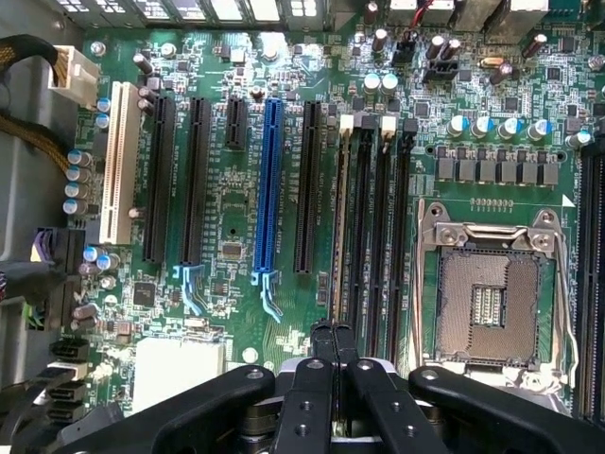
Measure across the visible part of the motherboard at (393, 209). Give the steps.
True span ≈ 26.7 cm
Edges: (69, 212), (578, 208)
Span in pixels = sqrt((578 - 69)^2 + (212 - 208)^2) = 509 px
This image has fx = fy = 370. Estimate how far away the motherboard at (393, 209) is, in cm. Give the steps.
Depth = focal length * true span / span in pixels = 370 * 26.7 / 509 = 19.4 cm
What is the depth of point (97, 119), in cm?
20.0
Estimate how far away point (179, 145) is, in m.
0.206
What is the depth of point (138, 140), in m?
0.205
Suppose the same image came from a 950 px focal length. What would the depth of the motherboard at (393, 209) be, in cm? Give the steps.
Depth = focal length * true span / span in pixels = 950 * 26.7 / 509 = 49.8 cm
